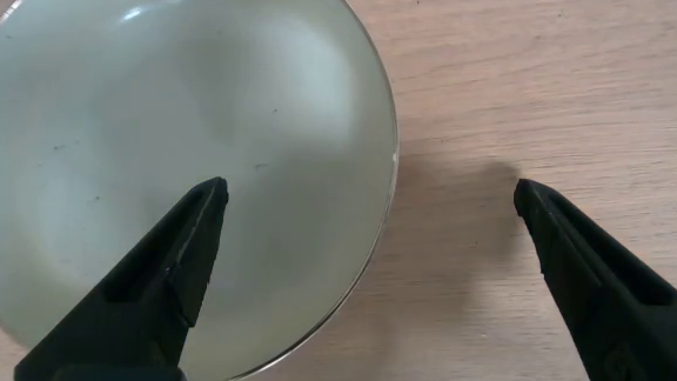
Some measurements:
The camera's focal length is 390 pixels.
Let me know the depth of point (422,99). I'd say 14.7 cm.
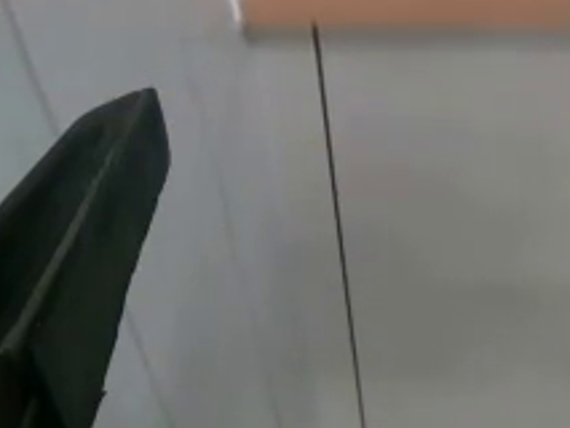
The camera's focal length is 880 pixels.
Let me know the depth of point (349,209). I'd say 44.6 cm.
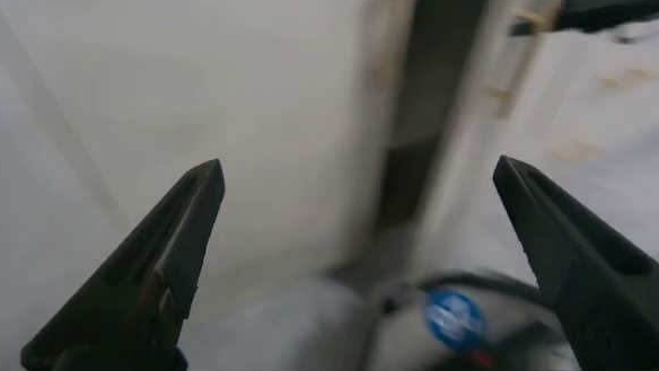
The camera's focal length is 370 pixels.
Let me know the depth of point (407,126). I'd say 63.1 cm.
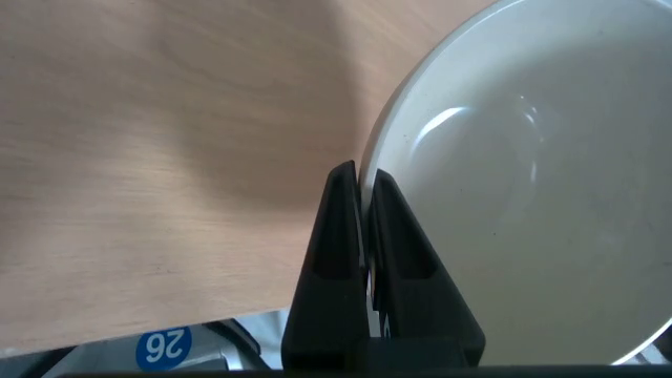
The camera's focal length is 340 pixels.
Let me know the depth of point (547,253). I'd say 18.7 cm.
